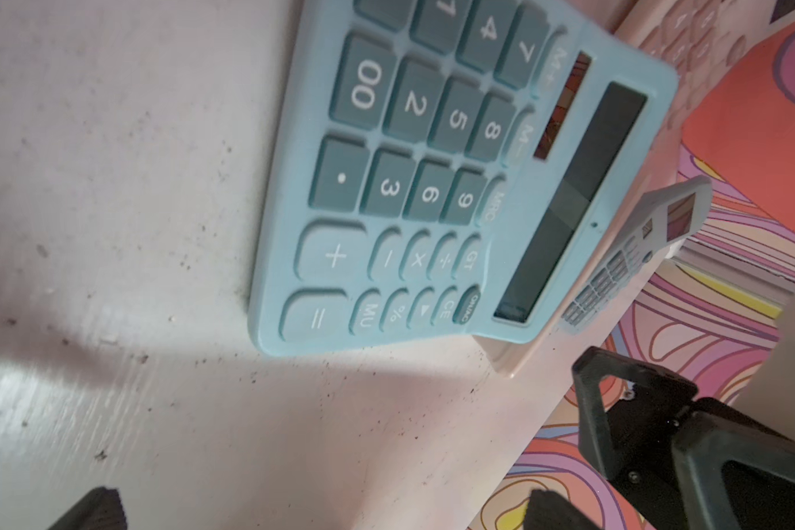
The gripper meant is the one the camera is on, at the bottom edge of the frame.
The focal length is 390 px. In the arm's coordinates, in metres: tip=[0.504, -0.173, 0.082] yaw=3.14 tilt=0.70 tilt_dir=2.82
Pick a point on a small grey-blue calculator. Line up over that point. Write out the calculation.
Small grey-blue calculator: at (471, 114)
Where the gripper would land: (232, 356)
Offset right in the picture ≈ 0.079 m
Offset up in the picture ≈ 0.065 m
Picture right, in the arm's axes = (cos(yaw), sin(yaw)) = (cos(3.14), sin(3.14)) = (-1.000, 0.002)
Picture up, in the arm's axes = (-sin(yaw), cos(yaw)) = (-0.002, -1.000)
Move = offset right · picture right + offset up · picture up = 0.079 · (-1.000, 0.002) + 0.065 · (-0.002, -1.000) = (-0.079, -0.065) m
New position = tip + move = (0.504, -0.173) + (-0.079, -0.065) = (0.425, -0.238) m
Distance to move = √((-0.079)² + (-0.065)²) = 0.102 m
Lined up already (within 0.02 m)? 0.102 ≥ 0.02, so no
